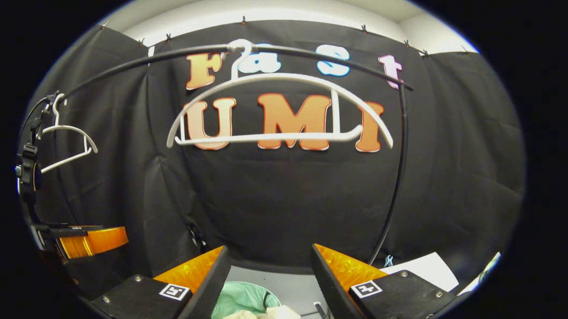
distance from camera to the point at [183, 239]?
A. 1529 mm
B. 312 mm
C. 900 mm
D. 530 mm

C. 900 mm

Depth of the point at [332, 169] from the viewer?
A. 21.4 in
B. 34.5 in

B. 34.5 in

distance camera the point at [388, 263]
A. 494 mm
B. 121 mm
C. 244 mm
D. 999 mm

D. 999 mm

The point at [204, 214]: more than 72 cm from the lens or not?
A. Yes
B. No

A. Yes

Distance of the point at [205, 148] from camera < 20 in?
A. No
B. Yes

A. No

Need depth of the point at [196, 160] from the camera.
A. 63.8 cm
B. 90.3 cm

B. 90.3 cm

